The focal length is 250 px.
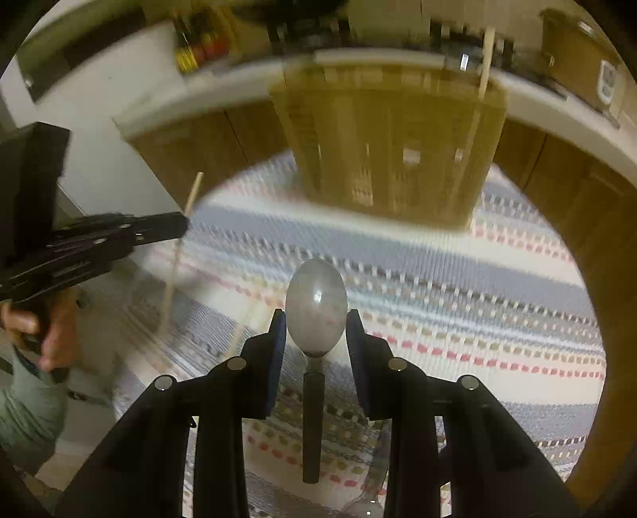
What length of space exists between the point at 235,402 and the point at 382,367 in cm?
5.1

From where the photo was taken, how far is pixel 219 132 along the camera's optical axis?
0.44 meters

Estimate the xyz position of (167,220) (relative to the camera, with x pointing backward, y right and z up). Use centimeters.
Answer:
(-15.0, -10.7, 2.8)

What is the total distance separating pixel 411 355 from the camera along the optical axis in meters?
0.17

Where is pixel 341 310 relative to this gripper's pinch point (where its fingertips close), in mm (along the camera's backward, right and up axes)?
(10, 11, 11)

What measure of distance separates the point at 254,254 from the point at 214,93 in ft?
1.10

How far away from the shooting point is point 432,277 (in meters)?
0.20

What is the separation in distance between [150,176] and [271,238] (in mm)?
678

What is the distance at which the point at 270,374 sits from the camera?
3.06 inches

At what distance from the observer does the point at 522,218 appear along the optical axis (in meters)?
0.20

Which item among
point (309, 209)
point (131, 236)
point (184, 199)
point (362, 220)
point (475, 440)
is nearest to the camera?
point (475, 440)

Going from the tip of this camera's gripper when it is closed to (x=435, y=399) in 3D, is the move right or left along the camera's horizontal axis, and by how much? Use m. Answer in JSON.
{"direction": "right", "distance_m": 0.036}

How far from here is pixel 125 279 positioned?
0.28 m

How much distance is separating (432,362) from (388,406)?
123 mm

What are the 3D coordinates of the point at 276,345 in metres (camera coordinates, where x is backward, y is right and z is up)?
(-0.094, -0.016, -0.035)

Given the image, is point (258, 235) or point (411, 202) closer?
point (411, 202)

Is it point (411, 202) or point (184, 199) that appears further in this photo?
point (184, 199)

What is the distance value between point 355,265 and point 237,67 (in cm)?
48.0

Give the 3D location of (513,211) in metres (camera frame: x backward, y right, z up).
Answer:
(-0.206, 0.221, 0.053)

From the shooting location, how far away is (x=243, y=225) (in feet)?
0.91

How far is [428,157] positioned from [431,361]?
0.505 feet

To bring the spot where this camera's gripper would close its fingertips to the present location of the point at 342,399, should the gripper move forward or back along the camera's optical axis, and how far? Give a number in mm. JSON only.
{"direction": "forward", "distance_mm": 35}

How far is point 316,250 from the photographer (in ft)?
0.78

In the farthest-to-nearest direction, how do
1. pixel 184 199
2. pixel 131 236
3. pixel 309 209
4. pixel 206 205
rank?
pixel 184 199 → pixel 206 205 → pixel 309 209 → pixel 131 236

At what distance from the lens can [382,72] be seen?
165 mm

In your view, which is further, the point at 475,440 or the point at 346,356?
the point at 346,356

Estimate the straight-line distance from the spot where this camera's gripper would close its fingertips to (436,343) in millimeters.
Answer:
106
